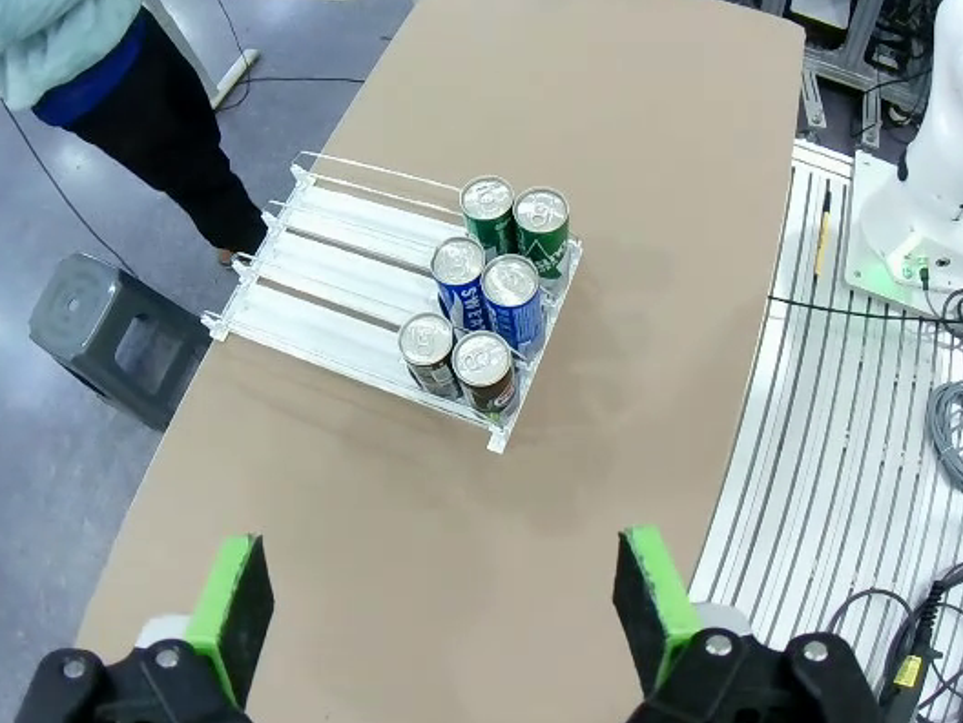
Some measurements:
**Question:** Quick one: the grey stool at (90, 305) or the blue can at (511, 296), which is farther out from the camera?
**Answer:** The grey stool

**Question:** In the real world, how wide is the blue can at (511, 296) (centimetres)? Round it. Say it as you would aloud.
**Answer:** Five centimetres

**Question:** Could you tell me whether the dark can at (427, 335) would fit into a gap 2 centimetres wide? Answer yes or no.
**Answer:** No

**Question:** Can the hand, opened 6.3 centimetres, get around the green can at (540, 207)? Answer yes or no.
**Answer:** Yes

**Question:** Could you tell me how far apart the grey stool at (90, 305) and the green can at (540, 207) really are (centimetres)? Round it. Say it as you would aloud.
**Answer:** One hundred twenty-six centimetres

